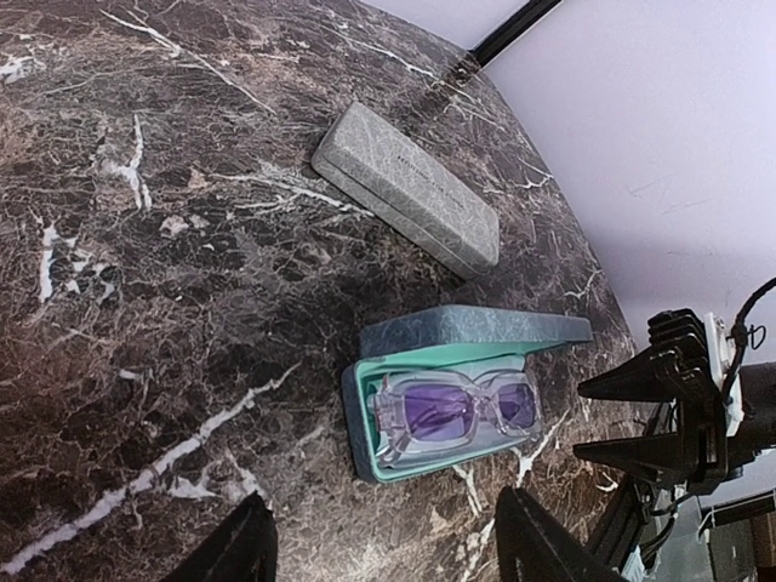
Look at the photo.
how far up or down should you move the gripper, in its own frame, to line up on the grey case near (365,157)? Answer: Approximately 0.061 m up.
In which direction and by how much should the end effector translate sideways to align with the grey case near (365,157)? Answer: Just about 0.012 m left.
How far ahead along the tool axis is the grey case near (365,157) from the TCP? Answer: About 0.217 m along the axis.
